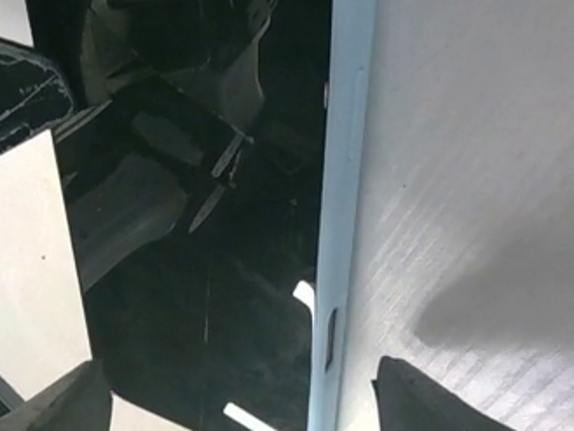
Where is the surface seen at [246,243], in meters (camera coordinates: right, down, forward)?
(-0.009, 0.007, 0.155)

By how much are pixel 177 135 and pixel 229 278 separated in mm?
36

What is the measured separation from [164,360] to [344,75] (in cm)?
10.1

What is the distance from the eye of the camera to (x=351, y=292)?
0.157 metres

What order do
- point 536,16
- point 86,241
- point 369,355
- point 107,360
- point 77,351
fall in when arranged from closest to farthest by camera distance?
point 536,16 < point 369,355 < point 86,241 < point 107,360 < point 77,351

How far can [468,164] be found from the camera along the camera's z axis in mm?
130

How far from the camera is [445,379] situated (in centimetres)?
15.3

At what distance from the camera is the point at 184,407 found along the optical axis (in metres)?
0.195

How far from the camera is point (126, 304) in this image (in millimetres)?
187

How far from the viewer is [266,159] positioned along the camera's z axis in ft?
0.471

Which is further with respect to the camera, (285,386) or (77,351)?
(77,351)

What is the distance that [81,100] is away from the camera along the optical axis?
0.530ft

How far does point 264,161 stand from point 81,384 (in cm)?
5.9

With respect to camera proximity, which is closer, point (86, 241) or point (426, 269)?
point (426, 269)

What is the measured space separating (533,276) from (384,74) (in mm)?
48

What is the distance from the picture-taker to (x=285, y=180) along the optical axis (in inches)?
5.63

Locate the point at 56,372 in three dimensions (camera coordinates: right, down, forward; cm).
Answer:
(-9.5, 6.4, 26.8)

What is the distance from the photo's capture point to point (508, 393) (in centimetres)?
14.4

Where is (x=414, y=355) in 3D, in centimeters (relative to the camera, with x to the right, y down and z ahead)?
(2.9, 3.2, 15.4)

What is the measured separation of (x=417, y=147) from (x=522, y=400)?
0.059 m

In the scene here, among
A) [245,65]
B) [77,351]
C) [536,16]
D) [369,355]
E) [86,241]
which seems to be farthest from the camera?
[77,351]

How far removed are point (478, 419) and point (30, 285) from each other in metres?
0.191

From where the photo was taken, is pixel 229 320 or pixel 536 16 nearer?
pixel 536 16
